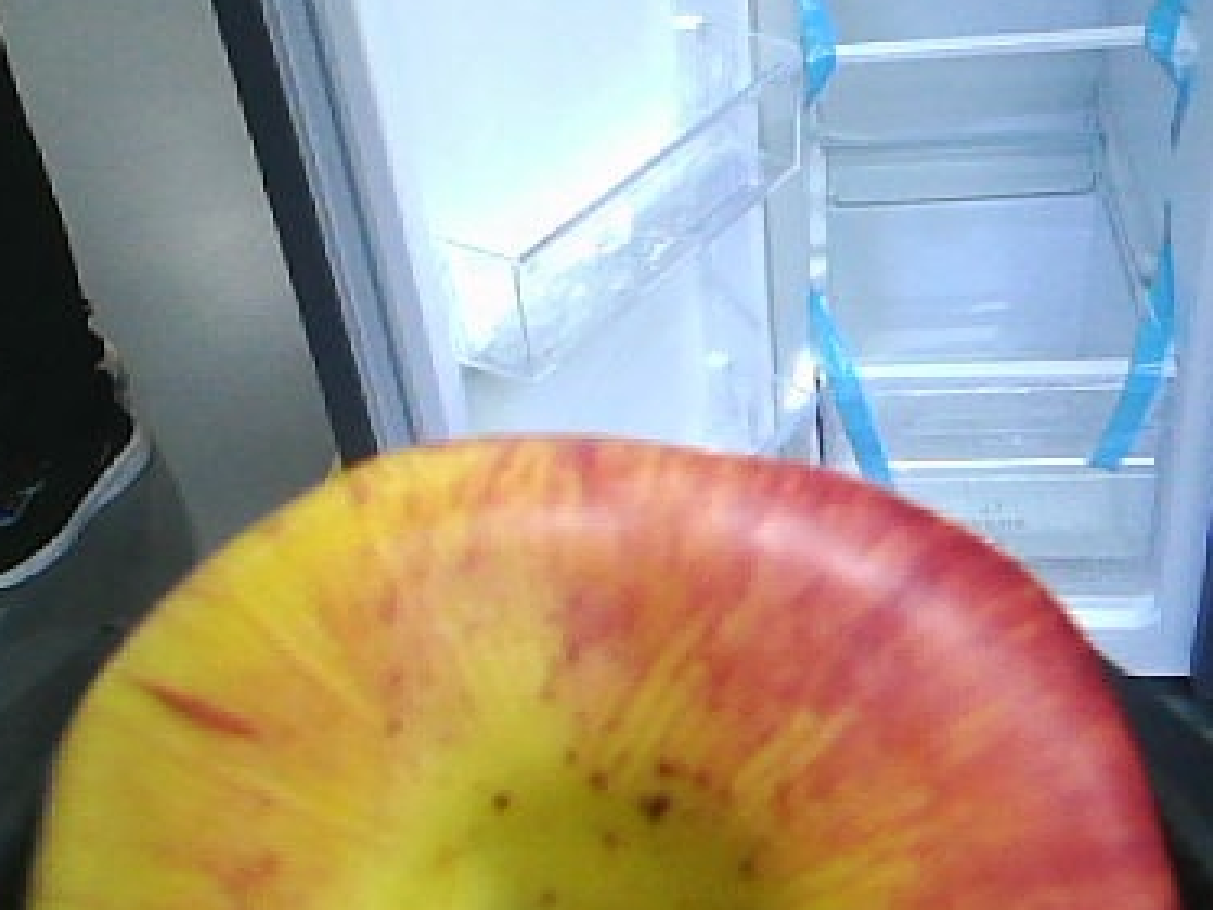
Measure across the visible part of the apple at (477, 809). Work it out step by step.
True size ≈ 5.9 cm
Edge pixels: (47, 809), (1152, 809)
Apparent size = 1152 - 47 = 1105 px
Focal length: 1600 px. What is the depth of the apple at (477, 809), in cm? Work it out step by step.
Distance = focal length · true size / apparent size = 1600 · 5.9 / 1105 = 8.5 cm
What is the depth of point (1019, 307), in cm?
157.6
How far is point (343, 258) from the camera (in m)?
0.842
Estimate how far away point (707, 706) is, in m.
0.088
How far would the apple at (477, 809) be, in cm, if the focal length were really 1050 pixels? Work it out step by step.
Distance = focal length · true size / apparent size = 1050 · 5.9 / 1105 = 5.6 cm
